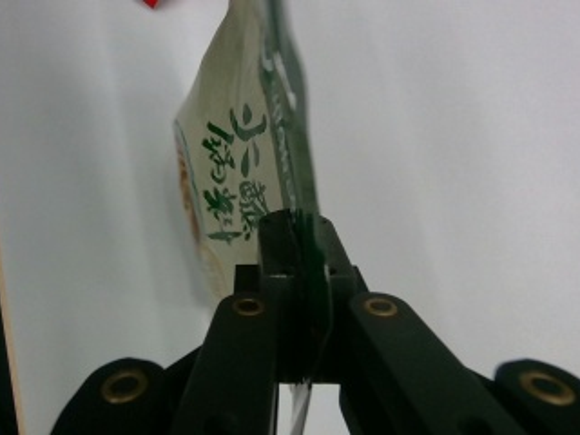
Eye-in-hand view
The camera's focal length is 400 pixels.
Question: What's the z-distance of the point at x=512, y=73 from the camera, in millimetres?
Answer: Approximately 298 millimetres.

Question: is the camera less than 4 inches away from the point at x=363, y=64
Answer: No.

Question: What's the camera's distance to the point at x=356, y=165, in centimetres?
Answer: Approximately 26.0 centimetres.

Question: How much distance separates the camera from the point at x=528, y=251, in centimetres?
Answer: Approximately 28.1 centimetres.

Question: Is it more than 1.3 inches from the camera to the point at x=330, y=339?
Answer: Yes.

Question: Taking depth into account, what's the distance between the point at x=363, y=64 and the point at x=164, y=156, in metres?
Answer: Approximately 0.148 metres.

